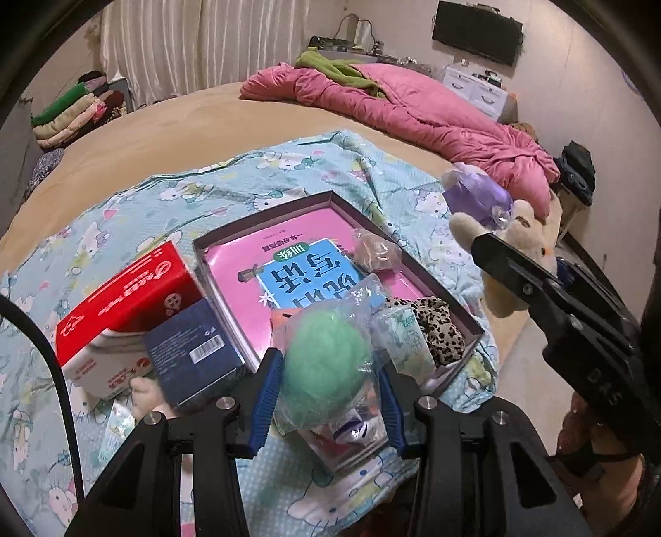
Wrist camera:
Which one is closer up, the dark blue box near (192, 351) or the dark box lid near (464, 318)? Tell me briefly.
Should be the dark blue box.
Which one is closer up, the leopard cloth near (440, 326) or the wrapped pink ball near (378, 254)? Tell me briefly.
Should be the leopard cloth.
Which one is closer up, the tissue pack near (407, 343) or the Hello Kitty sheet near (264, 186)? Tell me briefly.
Should be the tissue pack.
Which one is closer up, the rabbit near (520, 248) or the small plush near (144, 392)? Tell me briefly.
Should be the rabbit.
